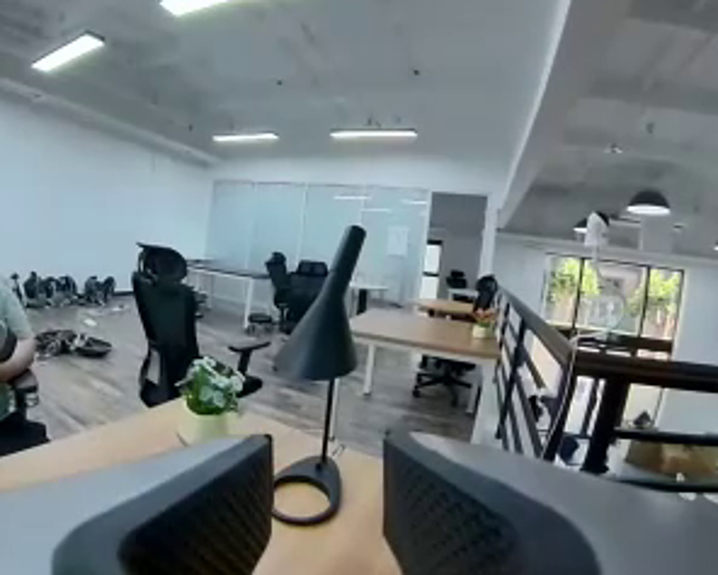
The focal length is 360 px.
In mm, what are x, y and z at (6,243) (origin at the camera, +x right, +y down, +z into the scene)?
(-4559, -490, 3489)

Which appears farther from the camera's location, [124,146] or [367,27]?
[124,146]

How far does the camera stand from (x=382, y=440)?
7.869ft

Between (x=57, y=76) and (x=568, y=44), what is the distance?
5.675 metres

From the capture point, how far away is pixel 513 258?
20.204 feet

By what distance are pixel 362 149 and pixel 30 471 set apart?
19.452 feet

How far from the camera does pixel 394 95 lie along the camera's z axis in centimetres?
490.3

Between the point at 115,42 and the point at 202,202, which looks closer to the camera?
the point at 115,42

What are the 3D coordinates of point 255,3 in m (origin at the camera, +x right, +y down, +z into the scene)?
(-1.030, -2.919, 3.021)

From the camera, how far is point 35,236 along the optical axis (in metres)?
3.886

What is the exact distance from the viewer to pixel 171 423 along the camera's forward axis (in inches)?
32.24

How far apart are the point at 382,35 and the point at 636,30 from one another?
2.545 m

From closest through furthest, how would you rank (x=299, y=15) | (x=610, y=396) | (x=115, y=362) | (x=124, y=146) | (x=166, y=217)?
1. (x=610, y=396)
2. (x=115, y=362)
3. (x=299, y=15)
4. (x=124, y=146)
5. (x=166, y=217)

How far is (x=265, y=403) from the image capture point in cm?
270.8

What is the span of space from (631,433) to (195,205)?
6748 millimetres

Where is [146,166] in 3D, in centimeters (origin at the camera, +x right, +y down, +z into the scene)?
(-362.2, -205.0, 540.7)

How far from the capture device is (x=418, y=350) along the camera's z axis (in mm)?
2122

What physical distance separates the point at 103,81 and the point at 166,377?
5109 mm

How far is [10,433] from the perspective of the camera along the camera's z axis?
818 millimetres

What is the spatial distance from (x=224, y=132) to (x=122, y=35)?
2.724m

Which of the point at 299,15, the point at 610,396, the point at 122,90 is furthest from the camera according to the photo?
the point at 122,90

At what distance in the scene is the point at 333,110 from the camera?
18.259 ft

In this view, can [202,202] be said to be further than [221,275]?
Yes
